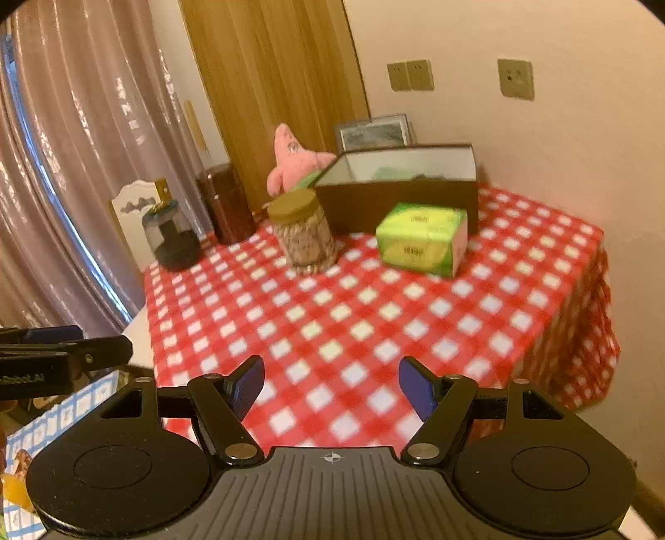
At what distance from the camera does the surface at (446, 416) appear? Answer in metres. No need to be exact. Number only. 0.07
Can you tell how far the surface at (377, 398) is from the camera? Answer in metres. No need to be exact. Number only. 0.35
What distance is the surface at (226, 192) from the camera at? Answer in metres. No need to be exact. Number only. 0.70
Is the surface at (535, 295) nearer the camera than the surface at (275, 100), or is it the reverse? surface at (535, 295)
From the viewpoint of this shot, is the surface at (483, 373) under 0.51 metres away? Yes
For this image, determine the depth of the surface at (513, 141). Answer in metres. No need to be exact. Number only. 0.58
